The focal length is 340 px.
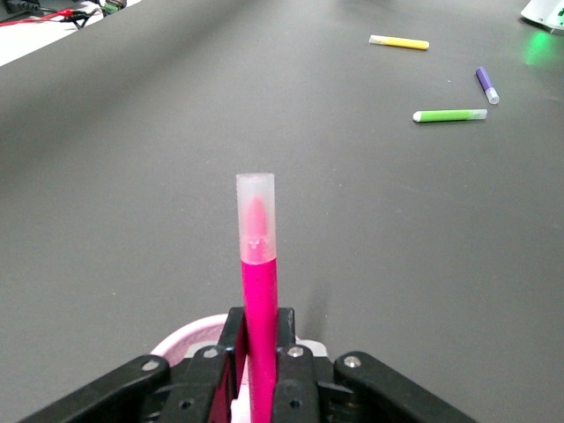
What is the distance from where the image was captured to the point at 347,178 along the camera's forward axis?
1.334 ft

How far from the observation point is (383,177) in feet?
1.36

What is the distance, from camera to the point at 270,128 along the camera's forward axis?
462 mm

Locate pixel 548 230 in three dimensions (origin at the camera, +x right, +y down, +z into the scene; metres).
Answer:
(0.298, 0.017, 0.382)

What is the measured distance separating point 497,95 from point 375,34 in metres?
0.32

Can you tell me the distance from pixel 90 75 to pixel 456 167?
0.54 meters

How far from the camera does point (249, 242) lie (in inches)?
5.36

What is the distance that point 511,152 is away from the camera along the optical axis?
1.599 feet

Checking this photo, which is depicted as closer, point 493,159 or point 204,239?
point 204,239

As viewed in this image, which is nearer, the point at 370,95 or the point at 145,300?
the point at 145,300

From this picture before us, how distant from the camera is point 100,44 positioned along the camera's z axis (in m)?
0.59

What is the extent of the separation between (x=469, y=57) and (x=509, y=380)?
708mm

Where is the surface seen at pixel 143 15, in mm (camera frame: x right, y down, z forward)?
(-293, -414, 701)

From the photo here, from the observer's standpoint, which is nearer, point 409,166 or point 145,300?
point 145,300

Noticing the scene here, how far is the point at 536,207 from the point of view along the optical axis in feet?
1.34

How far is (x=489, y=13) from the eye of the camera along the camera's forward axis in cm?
101.5

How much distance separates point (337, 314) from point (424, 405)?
19.6 centimetres

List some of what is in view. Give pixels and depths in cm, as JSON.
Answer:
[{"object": "pink marker", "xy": [257, 292], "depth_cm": 14.0}]
